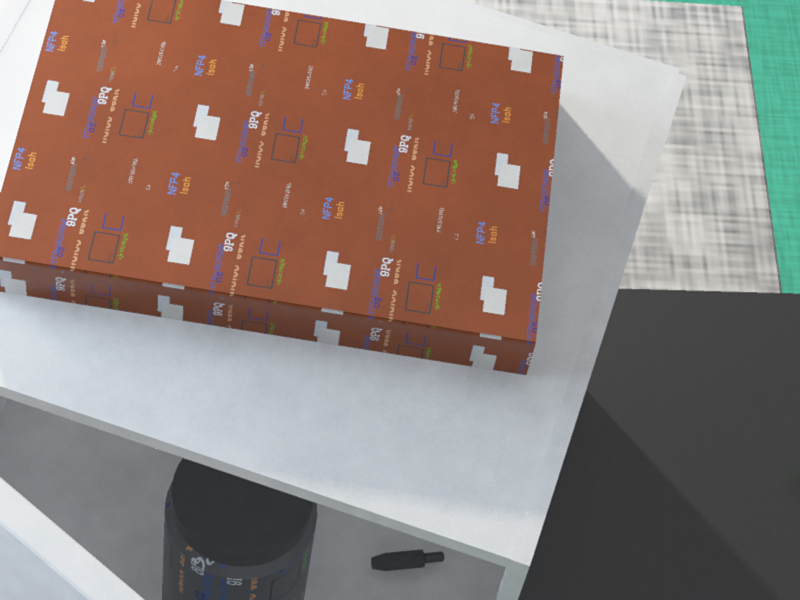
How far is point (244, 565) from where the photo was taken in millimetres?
937

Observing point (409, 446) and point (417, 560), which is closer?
point (409, 446)

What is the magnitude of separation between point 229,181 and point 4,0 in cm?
47.7

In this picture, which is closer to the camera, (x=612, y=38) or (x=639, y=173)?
(x=639, y=173)

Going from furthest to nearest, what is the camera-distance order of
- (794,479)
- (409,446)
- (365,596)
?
(794,479)
(365,596)
(409,446)

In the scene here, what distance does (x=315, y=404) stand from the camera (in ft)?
2.75

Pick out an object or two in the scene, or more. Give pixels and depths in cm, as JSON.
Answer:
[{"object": "jar", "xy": [234, 538], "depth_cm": 93.1}]

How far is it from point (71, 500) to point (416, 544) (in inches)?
7.14

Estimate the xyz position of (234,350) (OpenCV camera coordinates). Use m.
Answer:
(-0.067, 0.020, 0.849)

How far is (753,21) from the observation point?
2.35m

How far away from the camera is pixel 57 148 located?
2.840 feet

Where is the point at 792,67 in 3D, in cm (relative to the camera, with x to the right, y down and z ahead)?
(43.2, -25.6, 232.1)

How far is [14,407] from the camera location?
112.4cm

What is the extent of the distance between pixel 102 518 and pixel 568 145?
0.34 meters

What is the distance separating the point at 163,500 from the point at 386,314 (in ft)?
1.01

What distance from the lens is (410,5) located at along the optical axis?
961 mm

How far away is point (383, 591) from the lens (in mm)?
1088

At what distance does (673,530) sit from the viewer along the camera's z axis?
113.5 centimetres
